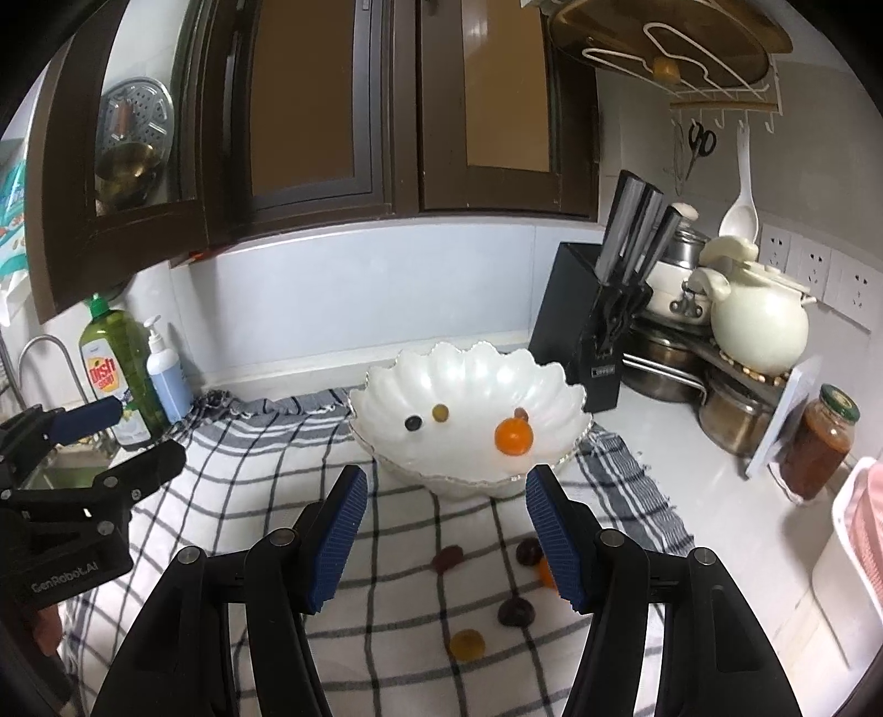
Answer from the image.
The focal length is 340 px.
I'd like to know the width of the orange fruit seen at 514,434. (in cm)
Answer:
4.4 cm
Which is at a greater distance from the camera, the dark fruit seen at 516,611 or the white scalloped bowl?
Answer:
the white scalloped bowl
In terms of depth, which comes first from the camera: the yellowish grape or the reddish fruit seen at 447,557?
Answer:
the yellowish grape
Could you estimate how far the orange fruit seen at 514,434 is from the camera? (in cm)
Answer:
37.6 cm
